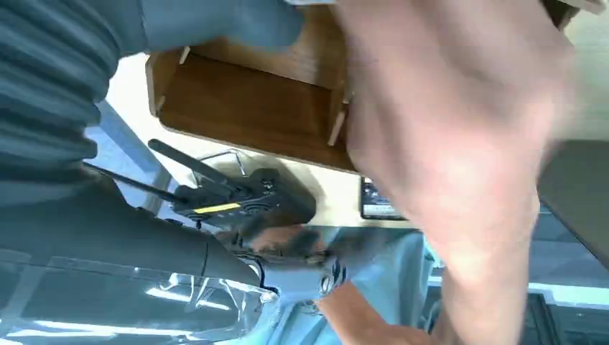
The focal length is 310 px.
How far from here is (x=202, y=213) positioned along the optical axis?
0.439 metres

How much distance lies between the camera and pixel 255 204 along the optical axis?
0.406 meters

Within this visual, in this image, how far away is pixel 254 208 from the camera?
0.417 meters

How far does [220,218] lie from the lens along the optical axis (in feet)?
1.523

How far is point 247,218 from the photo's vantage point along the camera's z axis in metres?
0.454

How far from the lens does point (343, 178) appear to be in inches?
17.60

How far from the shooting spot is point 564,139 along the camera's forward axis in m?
0.319
